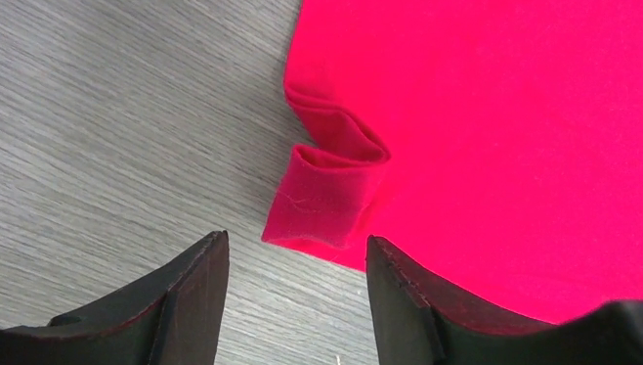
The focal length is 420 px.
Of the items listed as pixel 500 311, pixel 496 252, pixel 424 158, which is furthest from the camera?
pixel 496 252

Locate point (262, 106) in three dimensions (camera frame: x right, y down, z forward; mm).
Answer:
(-27, -34, 188)

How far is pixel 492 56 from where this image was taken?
0.21 meters

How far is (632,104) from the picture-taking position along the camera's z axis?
0.23 meters

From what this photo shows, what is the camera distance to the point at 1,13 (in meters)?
0.16

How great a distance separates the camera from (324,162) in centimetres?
16.4

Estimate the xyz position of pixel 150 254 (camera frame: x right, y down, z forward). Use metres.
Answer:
(-0.080, 0.034, 0.193)

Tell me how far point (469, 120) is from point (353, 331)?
0.411 feet

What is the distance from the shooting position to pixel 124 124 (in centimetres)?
17.7

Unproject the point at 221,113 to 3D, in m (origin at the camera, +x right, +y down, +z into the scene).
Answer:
(-0.044, -0.030, 0.185)

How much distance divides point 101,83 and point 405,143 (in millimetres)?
138

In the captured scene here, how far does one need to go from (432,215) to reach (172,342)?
16.4 cm

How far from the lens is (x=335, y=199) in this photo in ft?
0.53

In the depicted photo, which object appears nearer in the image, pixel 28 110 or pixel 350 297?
pixel 28 110

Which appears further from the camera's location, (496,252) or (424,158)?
(496,252)

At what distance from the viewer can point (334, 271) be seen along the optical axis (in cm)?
21.7

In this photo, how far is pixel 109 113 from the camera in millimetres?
174

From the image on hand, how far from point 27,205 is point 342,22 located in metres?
0.16

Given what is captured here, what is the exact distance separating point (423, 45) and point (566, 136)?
9.5 cm

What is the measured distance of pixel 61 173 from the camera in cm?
17.5

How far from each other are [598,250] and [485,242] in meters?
0.07

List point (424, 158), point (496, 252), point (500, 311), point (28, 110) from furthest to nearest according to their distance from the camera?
point (496, 252) → point (424, 158) → point (28, 110) → point (500, 311)

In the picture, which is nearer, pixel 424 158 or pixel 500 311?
pixel 500 311
